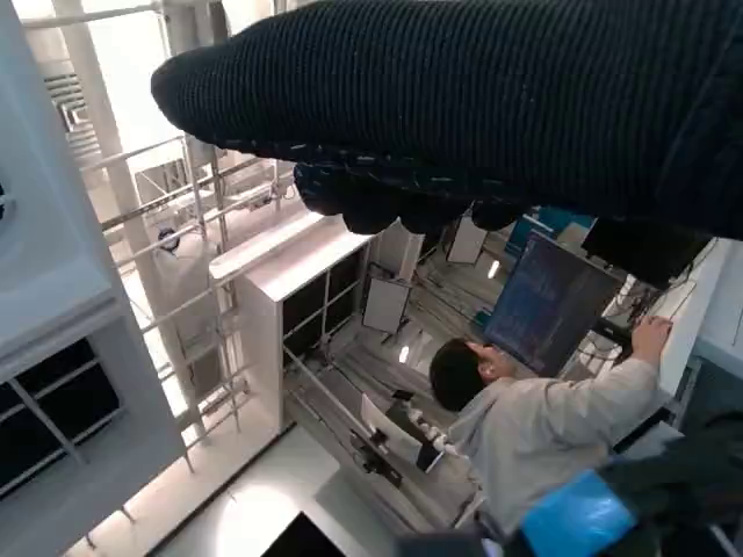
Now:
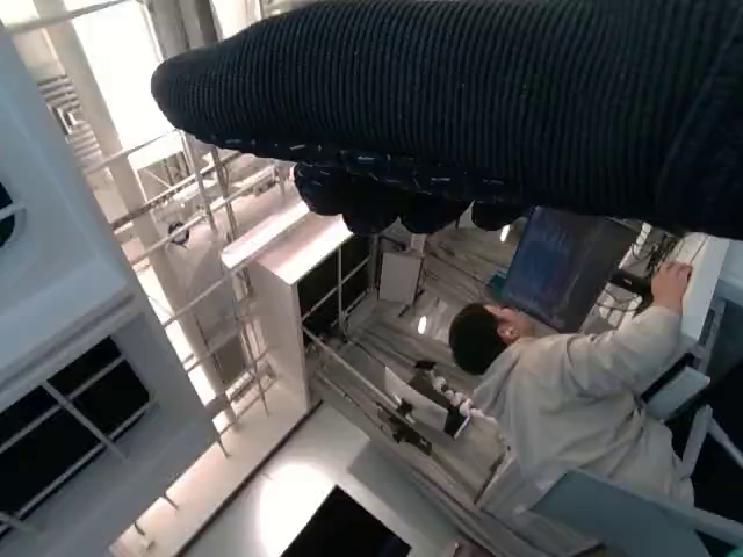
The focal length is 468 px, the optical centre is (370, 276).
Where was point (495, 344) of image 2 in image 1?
[474, 381]
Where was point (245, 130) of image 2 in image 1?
on the gripper
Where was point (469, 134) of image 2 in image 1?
on the gripper
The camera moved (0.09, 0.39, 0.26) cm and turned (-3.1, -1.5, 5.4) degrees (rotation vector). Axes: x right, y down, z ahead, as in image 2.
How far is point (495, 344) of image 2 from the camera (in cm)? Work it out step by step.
Same point in image 1: (474, 381)
Lens distortion: small
Corrected for the turn = (474, 381) rotated by (3.1, 1.5, -5.4) degrees = (494, 345)
Disparity in x = 494 - 495 = -1 px, too small to triangulate
Estimated depth ≈ 127.4 cm
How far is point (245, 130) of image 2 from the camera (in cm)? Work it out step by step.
Same point in image 1: it moves with the camera, so can't triangulate
Estimated depth ≈ 8.4 cm
